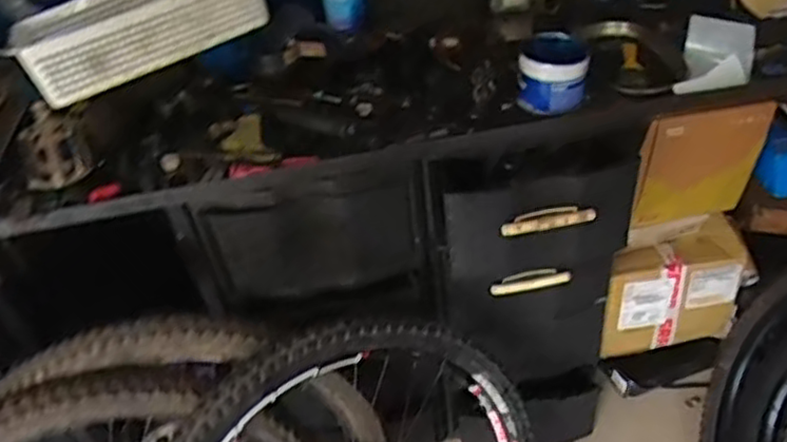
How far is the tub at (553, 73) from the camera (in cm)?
109.9
